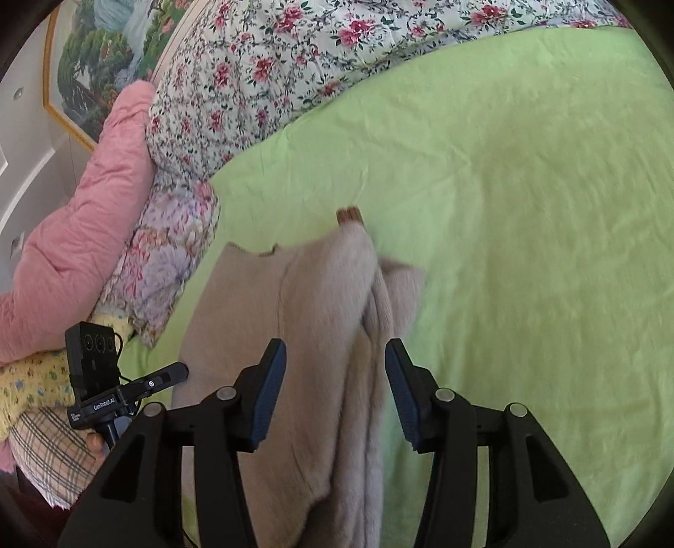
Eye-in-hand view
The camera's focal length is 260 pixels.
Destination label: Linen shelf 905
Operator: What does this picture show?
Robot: A black two-jawed gripper is held over a folded beige cloth on a light green sheet, with floral and pink bedding piled around the edge.
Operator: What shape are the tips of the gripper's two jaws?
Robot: They are tapered like wedges, narrowing to a point.
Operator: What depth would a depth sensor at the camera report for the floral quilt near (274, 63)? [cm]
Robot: ~30.0cm.
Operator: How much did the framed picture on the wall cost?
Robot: Can't tell from the photo.
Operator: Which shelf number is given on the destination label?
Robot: Shelf 905
